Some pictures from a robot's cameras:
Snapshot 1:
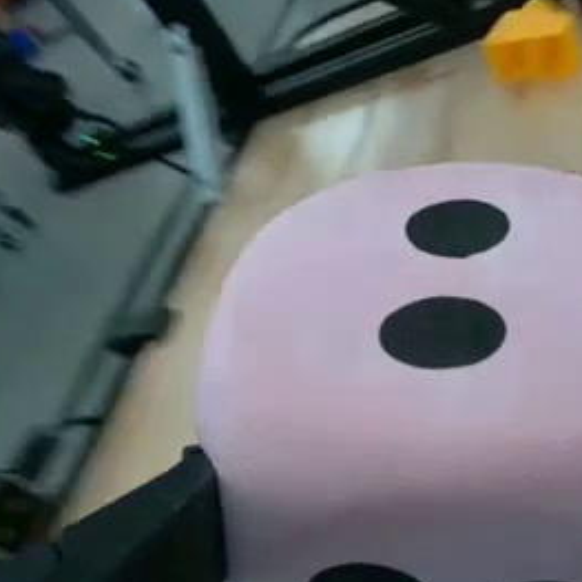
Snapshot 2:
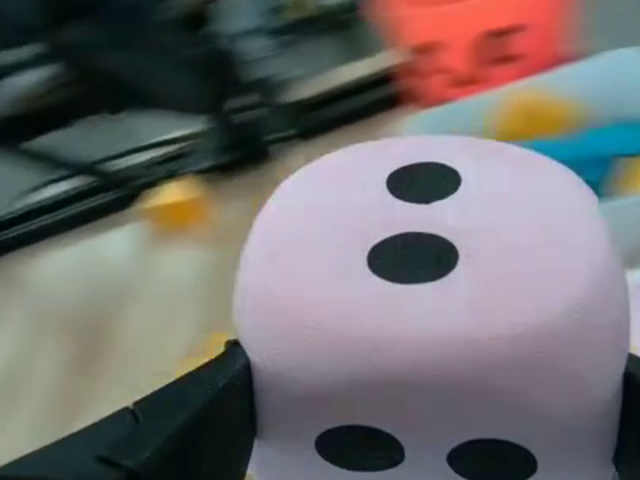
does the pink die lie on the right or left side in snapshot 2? right
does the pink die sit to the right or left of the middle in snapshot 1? right
